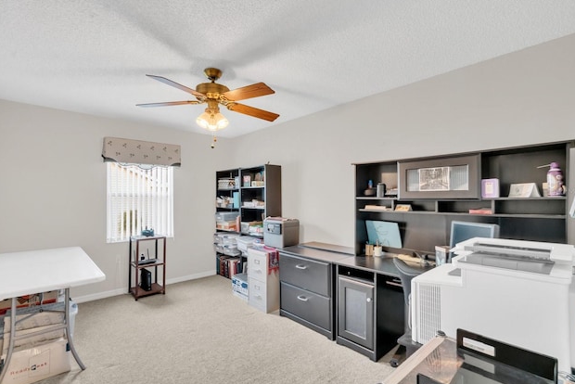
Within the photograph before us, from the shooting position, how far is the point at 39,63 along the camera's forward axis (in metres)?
2.35

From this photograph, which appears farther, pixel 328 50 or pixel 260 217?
pixel 260 217

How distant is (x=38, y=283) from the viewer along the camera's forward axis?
6.68 feet

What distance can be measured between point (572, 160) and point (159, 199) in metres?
4.70

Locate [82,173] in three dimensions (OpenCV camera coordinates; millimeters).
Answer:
(-2699, -238, 3741)

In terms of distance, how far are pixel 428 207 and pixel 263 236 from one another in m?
2.14

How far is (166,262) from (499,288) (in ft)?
14.3

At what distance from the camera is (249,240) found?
4.24 metres

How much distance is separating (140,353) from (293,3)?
117 inches

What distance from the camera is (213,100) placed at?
2382mm

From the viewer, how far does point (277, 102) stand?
3359 millimetres

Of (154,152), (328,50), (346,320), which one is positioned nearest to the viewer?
(328,50)

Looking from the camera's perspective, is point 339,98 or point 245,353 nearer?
point 245,353

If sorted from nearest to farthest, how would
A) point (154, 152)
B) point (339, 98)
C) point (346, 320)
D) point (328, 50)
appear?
point (328, 50) → point (346, 320) → point (339, 98) → point (154, 152)

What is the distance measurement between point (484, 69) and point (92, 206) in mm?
4647

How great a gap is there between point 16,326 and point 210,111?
2224 mm

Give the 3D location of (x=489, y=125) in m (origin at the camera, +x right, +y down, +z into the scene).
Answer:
(1.67, -0.55, 2.36)

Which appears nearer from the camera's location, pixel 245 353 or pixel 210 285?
pixel 245 353

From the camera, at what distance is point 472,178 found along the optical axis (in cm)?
218

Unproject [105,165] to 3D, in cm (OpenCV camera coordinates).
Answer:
(-251, -36, 392)

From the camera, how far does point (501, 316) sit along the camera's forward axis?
3.70 feet

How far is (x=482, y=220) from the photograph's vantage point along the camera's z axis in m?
2.32

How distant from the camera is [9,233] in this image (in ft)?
10.7
